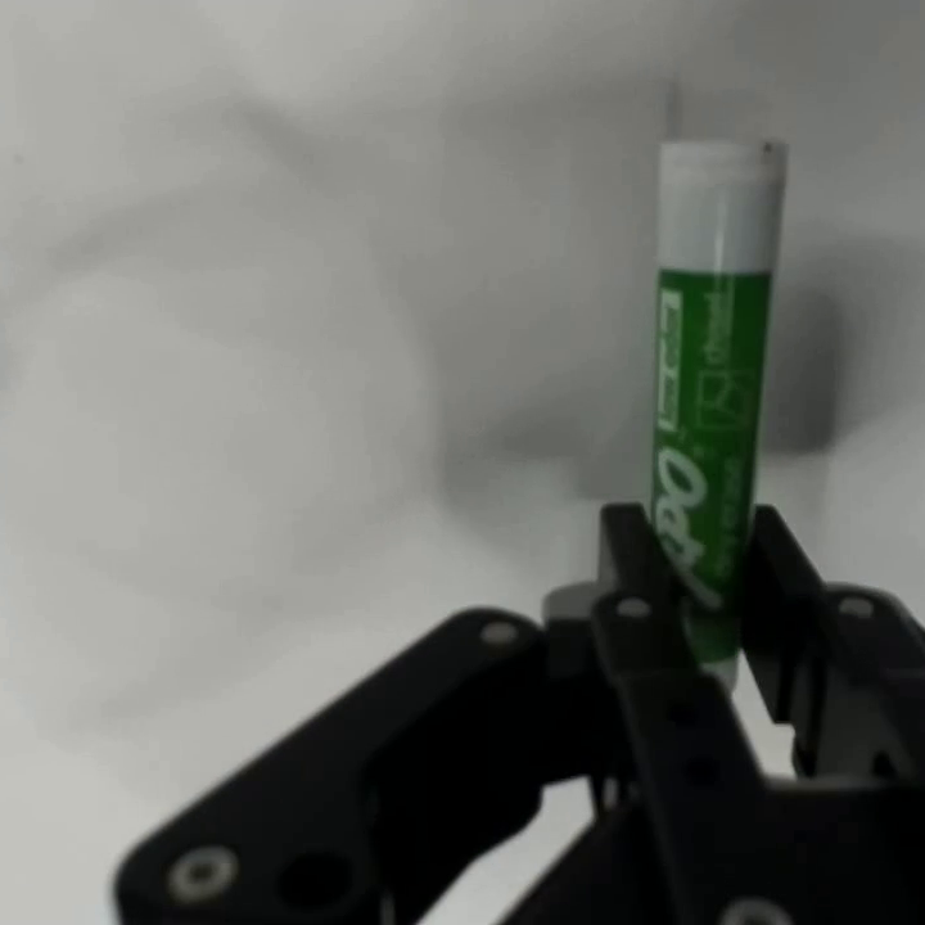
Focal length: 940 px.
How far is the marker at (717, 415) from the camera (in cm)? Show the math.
Actual size ≈ 1.6 cm
Edges: (654, 412), (759, 417)
Size in the image = √((759 - 654)² + (417 - 412)²) = 105 px
Depth = focal length × actual size / size in the image = 940 × 1.6 / 105 = 14.3 cm
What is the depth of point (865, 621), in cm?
12.5
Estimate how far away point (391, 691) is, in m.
0.108
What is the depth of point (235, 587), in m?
0.203
